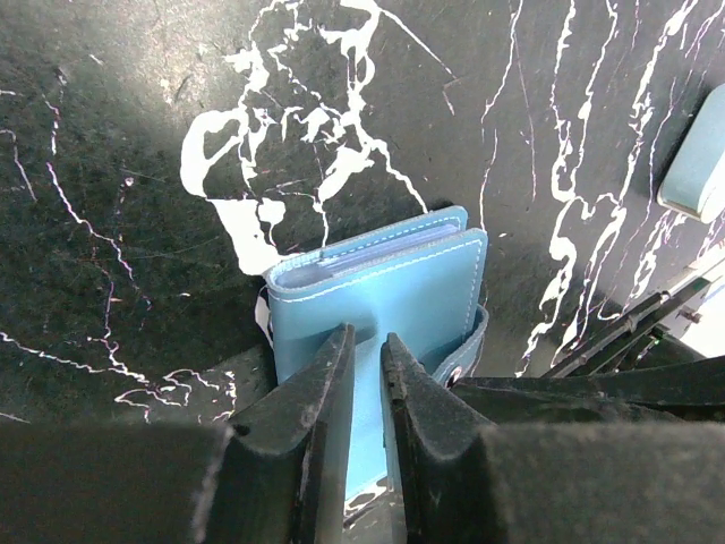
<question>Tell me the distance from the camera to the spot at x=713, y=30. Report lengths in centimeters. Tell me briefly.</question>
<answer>About 21.7cm from the camera.</answer>
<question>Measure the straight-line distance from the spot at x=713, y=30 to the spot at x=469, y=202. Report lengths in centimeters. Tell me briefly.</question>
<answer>Estimated: 15.2cm.</answer>
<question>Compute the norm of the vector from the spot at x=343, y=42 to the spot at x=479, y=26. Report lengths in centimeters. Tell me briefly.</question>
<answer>Around 4.6cm.</answer>
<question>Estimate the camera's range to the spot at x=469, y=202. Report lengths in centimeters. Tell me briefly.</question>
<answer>17.7cm from the camera.</answer>
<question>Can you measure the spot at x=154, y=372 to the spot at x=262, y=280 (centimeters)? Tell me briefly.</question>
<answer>About 3.8cm apart.</answer>
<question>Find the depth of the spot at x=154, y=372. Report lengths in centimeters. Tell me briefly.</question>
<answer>About 13.4cm.</answer>
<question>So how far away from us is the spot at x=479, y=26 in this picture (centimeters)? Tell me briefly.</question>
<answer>Approximately 13.9cm.</answer>
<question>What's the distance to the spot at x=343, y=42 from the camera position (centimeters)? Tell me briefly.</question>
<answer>Maybe 11.8cm.</answer>
